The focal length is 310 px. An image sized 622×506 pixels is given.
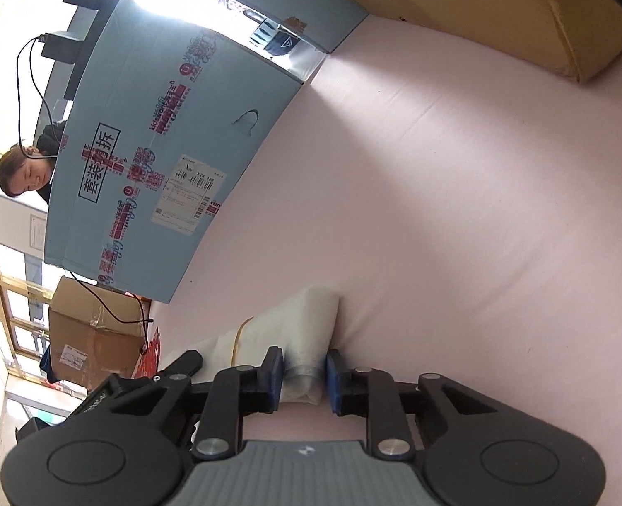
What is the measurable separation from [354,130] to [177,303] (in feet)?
1.375

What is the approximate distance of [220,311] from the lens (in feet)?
1.045

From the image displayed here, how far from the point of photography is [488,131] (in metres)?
0.127

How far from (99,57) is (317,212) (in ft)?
1.160

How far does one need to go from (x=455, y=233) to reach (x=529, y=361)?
6.4cm

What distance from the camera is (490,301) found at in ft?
0.335

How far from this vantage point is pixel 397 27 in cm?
23.7

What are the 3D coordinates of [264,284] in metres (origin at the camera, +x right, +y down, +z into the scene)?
(-0.039, 0.026, 0.255)

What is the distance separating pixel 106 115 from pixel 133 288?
32.8cm

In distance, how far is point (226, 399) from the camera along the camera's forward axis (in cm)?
7.2

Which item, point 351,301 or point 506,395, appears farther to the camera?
point 351,301

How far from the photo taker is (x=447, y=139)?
0.148 metres

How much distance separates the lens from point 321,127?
27.7 centimetres

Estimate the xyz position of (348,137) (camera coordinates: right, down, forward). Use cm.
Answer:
(3.0, -9.2, 23.2)

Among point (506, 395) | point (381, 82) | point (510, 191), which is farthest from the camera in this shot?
point (381, 82)

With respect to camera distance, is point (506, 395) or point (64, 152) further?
point (64, 152)

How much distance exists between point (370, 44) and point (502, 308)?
0.297 m

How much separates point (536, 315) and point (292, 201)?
0.217m

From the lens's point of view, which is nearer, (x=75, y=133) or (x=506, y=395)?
(x=506, y=395)

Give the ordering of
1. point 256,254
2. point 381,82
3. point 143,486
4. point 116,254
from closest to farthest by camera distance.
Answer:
point 143,486 < point 381,82 < point 256,254 < point 116,254

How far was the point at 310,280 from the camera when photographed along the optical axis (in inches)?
8.00

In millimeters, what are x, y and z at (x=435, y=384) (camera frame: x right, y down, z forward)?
(38, 39, 82)

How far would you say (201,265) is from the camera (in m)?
0.448
